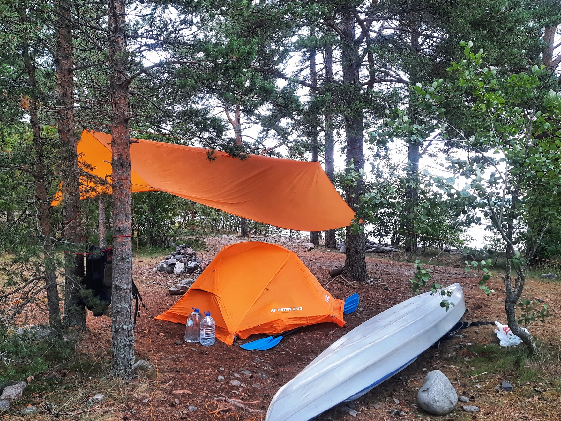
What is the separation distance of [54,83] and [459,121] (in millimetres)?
5410

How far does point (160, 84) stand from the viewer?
3776 mm

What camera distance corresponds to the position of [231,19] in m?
4.79

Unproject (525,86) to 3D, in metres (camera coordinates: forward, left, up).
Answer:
(3.09, -2.07, 1.04)

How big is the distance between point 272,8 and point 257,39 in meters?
1.37

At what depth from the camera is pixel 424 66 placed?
5734 mm

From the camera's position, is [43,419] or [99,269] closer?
[43,419]

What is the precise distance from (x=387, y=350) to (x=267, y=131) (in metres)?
6.29

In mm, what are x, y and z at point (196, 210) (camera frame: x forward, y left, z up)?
(12264, 2822, -3)

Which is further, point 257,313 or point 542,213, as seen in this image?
point 257,313

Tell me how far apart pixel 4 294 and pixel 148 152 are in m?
2.22

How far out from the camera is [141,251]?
395 inches

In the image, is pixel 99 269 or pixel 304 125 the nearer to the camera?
pixel 99 269

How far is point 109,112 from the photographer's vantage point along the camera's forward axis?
399cm

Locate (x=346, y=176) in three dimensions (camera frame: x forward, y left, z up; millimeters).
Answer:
(3708, -675, 346)

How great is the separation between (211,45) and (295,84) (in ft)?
11.6

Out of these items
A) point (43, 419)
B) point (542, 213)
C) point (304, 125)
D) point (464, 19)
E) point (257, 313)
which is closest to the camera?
point (43, 419)

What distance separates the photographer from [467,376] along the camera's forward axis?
3218mm

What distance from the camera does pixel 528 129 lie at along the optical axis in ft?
10.7

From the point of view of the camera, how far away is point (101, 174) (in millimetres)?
4909

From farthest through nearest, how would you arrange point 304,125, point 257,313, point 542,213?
1. point 304,125
2. point 257,313
3. point 542,213

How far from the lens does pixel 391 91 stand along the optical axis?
6028 mm

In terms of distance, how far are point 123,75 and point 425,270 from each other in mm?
2996
